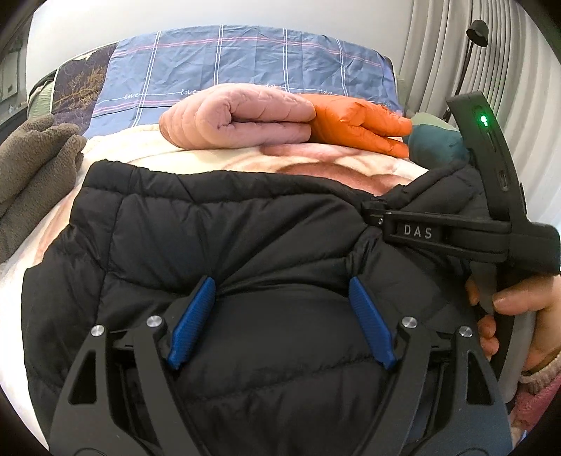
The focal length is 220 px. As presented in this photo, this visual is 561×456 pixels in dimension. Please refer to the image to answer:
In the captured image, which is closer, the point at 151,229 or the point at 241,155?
the point at 151,229

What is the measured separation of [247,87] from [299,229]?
261 millimetres

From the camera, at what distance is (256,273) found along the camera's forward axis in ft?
0.391

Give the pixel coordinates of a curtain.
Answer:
[438, 53]

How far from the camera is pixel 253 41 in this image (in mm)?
704

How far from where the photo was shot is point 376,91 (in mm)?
890

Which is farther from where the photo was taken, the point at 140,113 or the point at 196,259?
the point at 140,113

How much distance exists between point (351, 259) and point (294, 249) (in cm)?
3.7

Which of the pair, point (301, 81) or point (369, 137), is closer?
point (369, 137)

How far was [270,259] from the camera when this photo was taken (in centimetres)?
12.2

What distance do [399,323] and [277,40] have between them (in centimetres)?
110.6

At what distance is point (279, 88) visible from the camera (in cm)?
78.7

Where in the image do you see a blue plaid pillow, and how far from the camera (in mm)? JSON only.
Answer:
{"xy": [245, 63], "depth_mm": 726}

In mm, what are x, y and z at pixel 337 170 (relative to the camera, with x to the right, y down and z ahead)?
(81, -75, 288)

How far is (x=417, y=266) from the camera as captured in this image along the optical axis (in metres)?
0.118

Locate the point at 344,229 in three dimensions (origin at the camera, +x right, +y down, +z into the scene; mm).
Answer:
(42, 3, 136)

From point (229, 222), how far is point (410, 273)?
11.7cm

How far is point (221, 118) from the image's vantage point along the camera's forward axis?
0.261 metres

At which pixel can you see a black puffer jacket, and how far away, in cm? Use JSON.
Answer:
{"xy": [228, 228], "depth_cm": 12.4}

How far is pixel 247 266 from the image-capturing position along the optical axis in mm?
120
